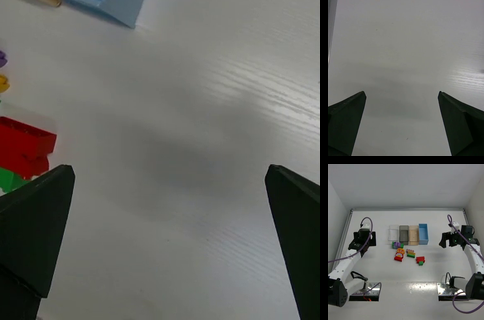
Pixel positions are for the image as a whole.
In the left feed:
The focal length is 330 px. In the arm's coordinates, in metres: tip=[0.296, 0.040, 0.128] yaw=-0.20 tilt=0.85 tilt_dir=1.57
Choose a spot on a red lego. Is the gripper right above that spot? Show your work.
Red lego: at (14, 146)
Where the gripper would land: (205, 145)
Error right in the picture ≈ -0.171 m
Error up in the picture ≈ -0.002 m
Picture right, in the arm's axes = (cos(yaw), sin(yaw)) = (cos(-0.20), sin(-0.20)) = (0.980, -0.199)
Picture up, in the arm's axes = (-sin(yaw), cos(yaw)) = (0.199, 0.980)
Move = error right * picture right + error up * picture up = -0.171 * (0.980, -0.199) + (-0.002) * (0.199, 0.980) = (-0.168, 0.032) m
New position = tip + move = (0.296, 0.040) + (-0.168, 0.032) = (0.128, 0.072) m
Length of the move = sqrt((-0.168)^2 + 0.032^2) = 0.171 m
Lined up (within 0.02 m)? 0.171 >= 0.02, so no
